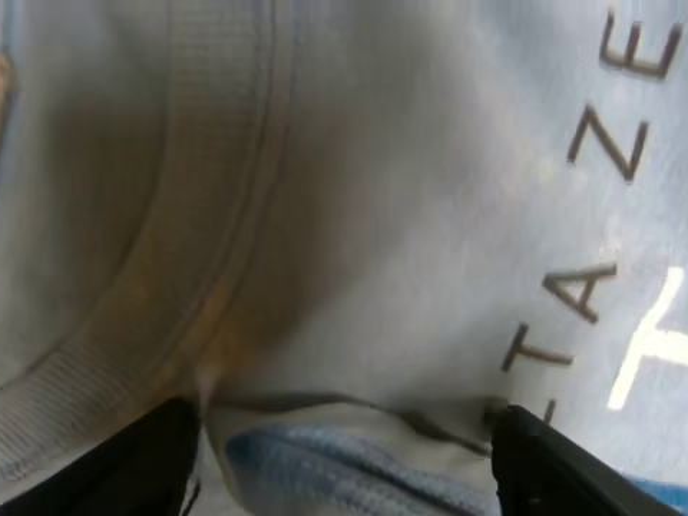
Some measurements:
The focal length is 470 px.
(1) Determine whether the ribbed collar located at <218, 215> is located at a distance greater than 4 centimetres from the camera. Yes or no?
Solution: Yes
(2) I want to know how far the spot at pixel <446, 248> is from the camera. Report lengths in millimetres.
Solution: 89 millimetres
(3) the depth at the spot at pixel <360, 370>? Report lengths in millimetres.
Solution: 95 millimetres
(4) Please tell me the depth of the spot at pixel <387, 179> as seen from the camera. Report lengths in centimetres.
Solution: 8.6 centimetres
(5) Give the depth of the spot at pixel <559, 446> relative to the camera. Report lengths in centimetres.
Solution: 7.3 centimetres
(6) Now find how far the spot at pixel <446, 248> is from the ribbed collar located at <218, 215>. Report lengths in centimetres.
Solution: 4.3 centimetres
